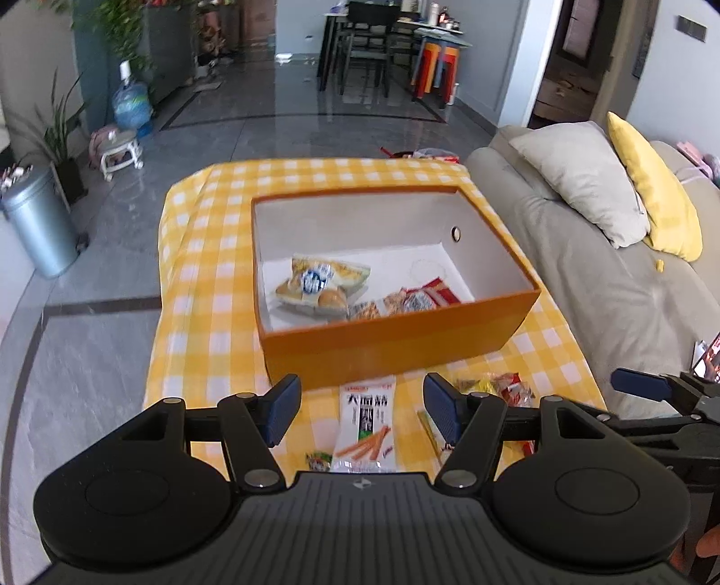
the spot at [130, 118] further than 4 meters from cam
No
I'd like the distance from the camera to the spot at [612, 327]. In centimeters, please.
52.4 centimeters from the camera.
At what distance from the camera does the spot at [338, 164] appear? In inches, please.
Roughly 27.7 inches.
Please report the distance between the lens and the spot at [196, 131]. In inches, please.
70.7 inches.
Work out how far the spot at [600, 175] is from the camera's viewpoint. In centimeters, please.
Maybe 65.6 centimeters.
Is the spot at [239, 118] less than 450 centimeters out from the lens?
Yes
